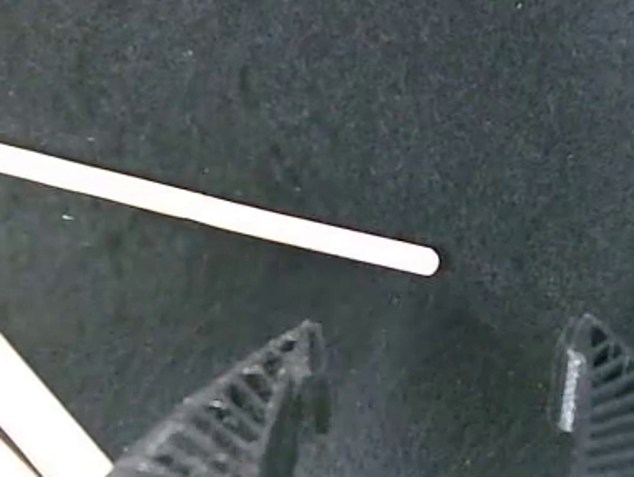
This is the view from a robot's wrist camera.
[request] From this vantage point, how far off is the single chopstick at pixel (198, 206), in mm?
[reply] 162
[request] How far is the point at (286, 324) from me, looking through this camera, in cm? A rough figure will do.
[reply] 16
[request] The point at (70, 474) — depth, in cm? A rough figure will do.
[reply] 16
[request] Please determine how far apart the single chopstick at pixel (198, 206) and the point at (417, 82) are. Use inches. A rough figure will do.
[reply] 2
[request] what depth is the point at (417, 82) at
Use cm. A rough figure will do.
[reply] 16
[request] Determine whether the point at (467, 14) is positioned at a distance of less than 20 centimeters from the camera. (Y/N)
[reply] Y
